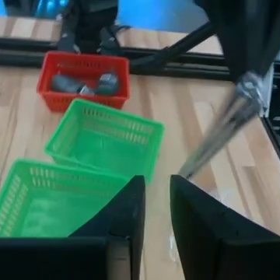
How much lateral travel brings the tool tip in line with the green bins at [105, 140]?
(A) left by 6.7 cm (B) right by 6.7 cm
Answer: A
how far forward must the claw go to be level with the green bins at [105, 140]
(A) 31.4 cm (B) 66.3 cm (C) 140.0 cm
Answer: A
